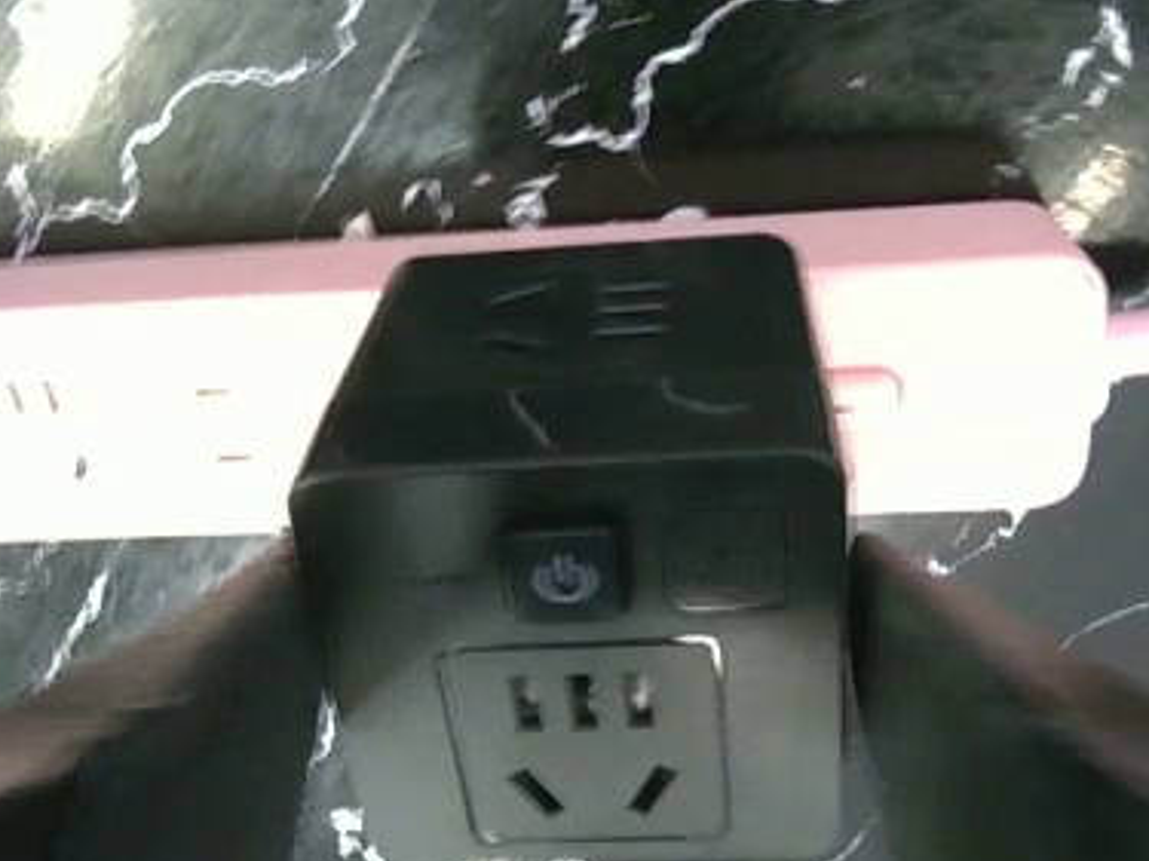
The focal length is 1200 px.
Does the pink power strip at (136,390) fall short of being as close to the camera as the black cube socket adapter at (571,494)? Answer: yes
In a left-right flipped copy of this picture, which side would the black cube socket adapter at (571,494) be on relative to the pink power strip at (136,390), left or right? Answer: left
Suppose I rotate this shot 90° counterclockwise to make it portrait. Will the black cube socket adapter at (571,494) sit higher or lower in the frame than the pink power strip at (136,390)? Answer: higher
